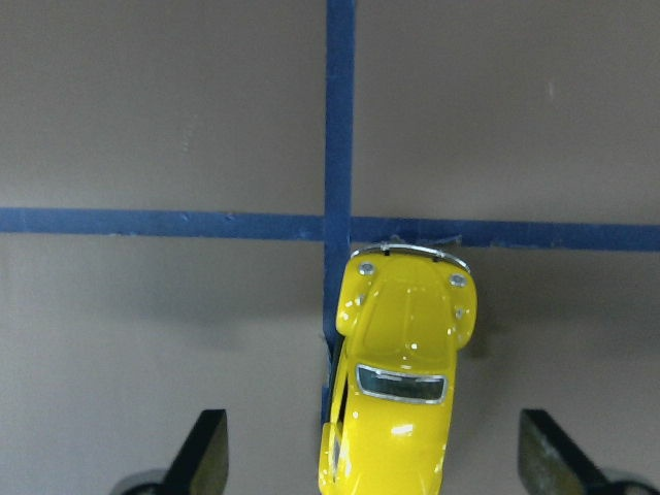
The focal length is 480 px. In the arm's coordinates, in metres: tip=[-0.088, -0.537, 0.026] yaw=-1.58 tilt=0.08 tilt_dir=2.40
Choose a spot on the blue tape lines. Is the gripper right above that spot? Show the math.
Blue tape lines: pixel (339, 124)
Going straight down, the gripper lands at: (369, 420)
Gap right in the image: about -0.009 m
Gap up in the image: about 0.100 m
Image right, in the arm's axes = (cos(yaw), sin(yaw)) = (cos(-1.58), sin(-1.58)) = (-0.009, -1.000)
Image up, in the arm's axes = (-sin(yaw), cos(yaw)) = (1.000, -0.009)
Move = gap right * image right + gap up * image up = -0.009 * (-0.009, -1.000) + 0.100 * (1.000, -0.009) = (0.100, 0.008) m
New position = tip + move = (-0.088, -0.537) + (0.100, 0.008) = (0.012, -0.529) m
Distance to move = sqrt(0.100^2 + 0.008^2) = 0.100 m
Lined up (within 0.02 m)? 0.100 >= 0.02, so no
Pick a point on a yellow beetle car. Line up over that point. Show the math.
Yellow beetle car: pixel (402, 392)
Going straight down, the gripper lands at: (369, 420)
Gap right in the image: about 0.011 m
Gap up in the image: about 0.012 m
Image right, in the arm's axes = (cos(yaw), sin(yaw)) = (cos(-1.58), sin(-1.58)) = (-0.009, -1.000)
Image up, in the arm's axes = (-sin(yaw), cos(yaw)) = (1.000, -0.009)
Move = gap right * image right + gap up * image up = 0.011 * (-0.009, -1.000) + 0.012 * (1.000, -0.009) = (0.012, -0.011) m
New position = tip + move = (-0.088, -0.537) + (0.012, -0.011) = (-0.076, -0.548) m
Distance to move = sqrt(0.012^2 + (-0.011)^2) = 0.016 m
Lined up before moving (within 0.02 m)? 0.016 < 0.02, so yes
